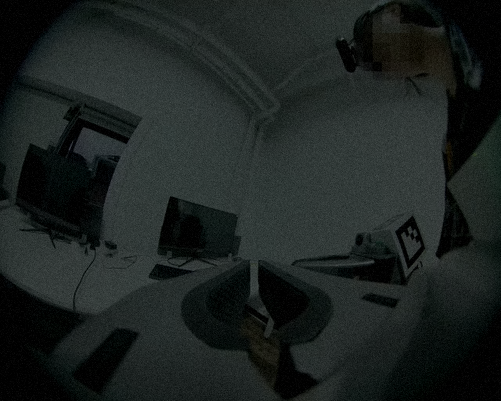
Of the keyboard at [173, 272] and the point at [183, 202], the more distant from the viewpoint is the point at [183, 202].
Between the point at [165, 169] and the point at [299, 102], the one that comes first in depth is the point at [165, 169].
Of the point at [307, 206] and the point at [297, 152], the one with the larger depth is the point at [297, 152].
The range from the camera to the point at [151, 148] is 767 millimetres.
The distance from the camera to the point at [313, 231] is 1044 millimetres.
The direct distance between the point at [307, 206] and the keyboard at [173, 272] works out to 1221 millimetres.
